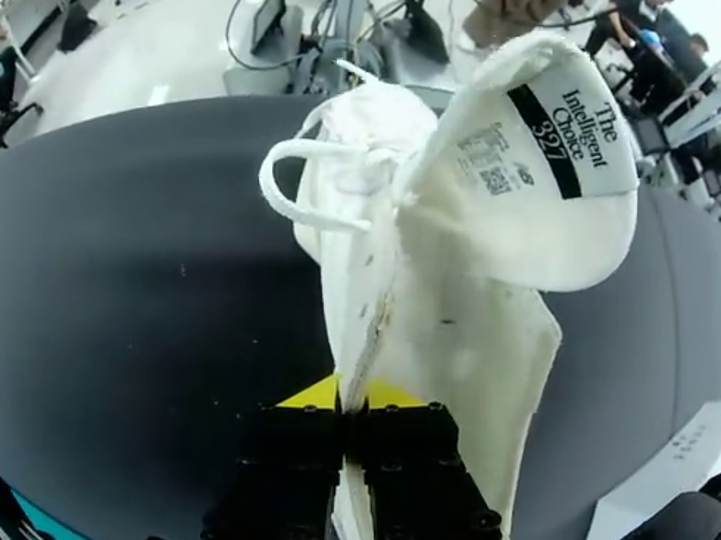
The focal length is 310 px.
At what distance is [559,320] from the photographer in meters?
0.21

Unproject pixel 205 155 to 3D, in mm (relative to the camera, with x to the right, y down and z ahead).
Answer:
(-117, -85, 201)

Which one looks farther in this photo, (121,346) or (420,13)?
(420,13)

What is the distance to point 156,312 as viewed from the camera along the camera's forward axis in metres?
0.17

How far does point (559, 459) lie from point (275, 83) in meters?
1.04

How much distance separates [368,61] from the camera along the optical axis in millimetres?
850

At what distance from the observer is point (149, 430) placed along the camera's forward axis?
14.9 centimetres

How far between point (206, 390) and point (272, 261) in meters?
0.09

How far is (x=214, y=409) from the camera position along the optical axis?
0.529 feet

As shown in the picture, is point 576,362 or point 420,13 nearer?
point 576,362

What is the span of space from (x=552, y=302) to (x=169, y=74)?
1691 millimetres

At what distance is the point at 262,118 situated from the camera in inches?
8.51

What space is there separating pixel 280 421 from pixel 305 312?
10.4cm

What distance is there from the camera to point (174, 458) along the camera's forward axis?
0.15 meters

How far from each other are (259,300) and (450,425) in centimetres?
13.7

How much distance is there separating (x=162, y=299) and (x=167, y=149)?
0.12 metres

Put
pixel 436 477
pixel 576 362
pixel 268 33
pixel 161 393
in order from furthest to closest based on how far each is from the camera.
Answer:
pixel 268 33
pixel 576 362
pixel 161 393
pixel 436 477

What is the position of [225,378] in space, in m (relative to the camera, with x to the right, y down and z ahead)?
(-0.081, 0.067, 0.167)

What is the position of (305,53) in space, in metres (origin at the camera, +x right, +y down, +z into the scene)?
(-0.170, -0.669, 0.784)

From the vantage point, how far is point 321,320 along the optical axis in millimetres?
185

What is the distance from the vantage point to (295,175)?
20.6cm

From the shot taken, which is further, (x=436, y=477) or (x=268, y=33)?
(x=268, y=33)

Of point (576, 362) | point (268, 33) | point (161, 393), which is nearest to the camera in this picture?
point (161, 393)
